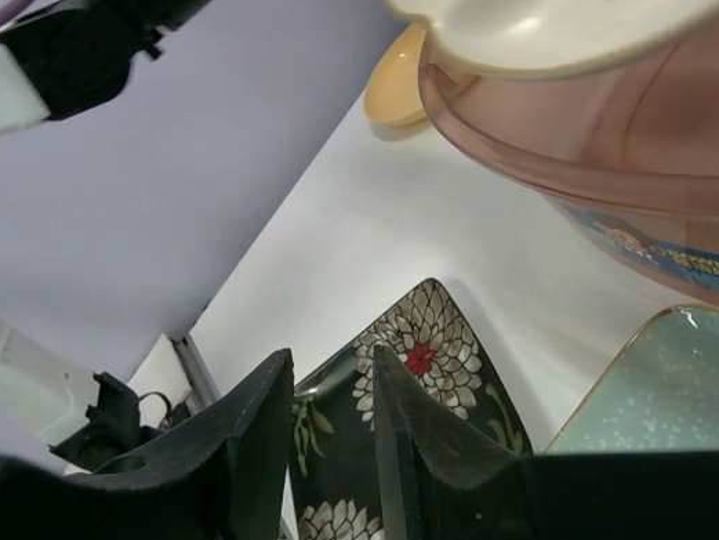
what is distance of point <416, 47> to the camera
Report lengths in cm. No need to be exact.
about 72 cm
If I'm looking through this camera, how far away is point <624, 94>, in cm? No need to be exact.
about 44 cm
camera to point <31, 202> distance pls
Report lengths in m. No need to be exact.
about 0.70 m
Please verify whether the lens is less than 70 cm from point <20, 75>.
yes
